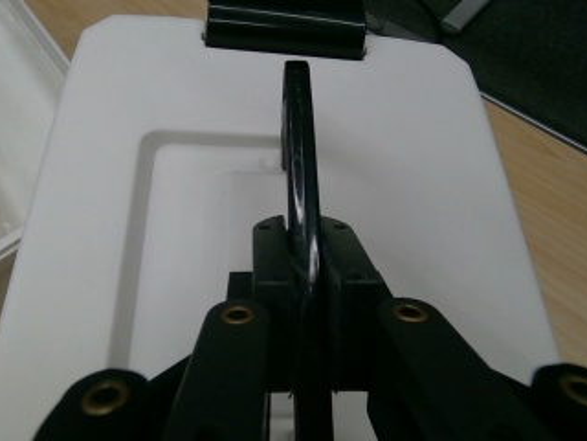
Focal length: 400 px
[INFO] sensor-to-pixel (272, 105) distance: 0.17 m
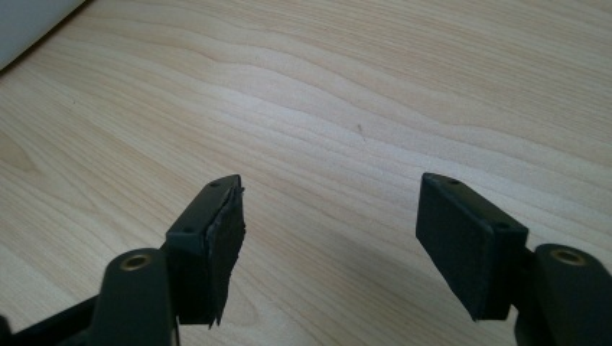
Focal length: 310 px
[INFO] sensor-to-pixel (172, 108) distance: 0.18 m
